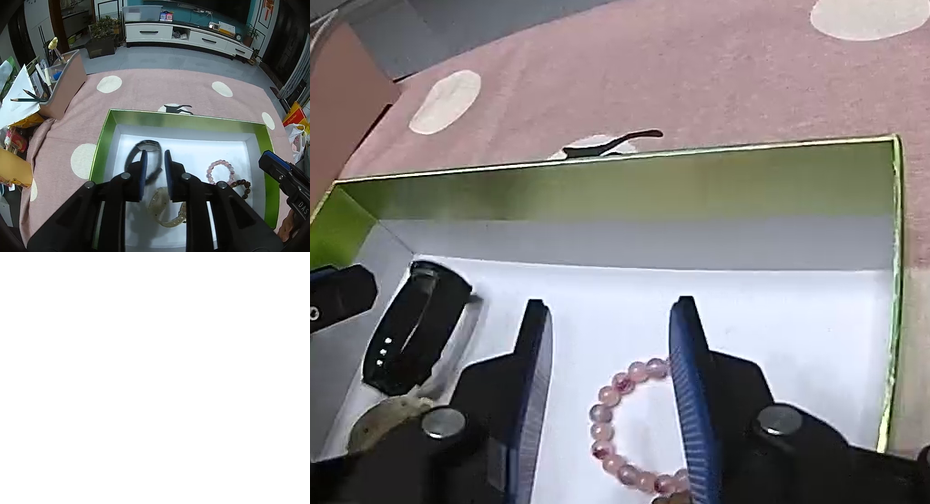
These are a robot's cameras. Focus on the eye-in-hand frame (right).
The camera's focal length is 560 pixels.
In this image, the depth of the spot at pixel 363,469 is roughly 76 millimeters.
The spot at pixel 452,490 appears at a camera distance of 77 millimeters.
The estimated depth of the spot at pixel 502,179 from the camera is 219 millimeters.
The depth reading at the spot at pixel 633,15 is 375 millimeters.
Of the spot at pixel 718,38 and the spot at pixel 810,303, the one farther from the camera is the spot at pixel 718,38.
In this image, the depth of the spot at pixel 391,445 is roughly 80 millimeters.
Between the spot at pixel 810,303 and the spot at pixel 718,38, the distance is 190 millimeters.
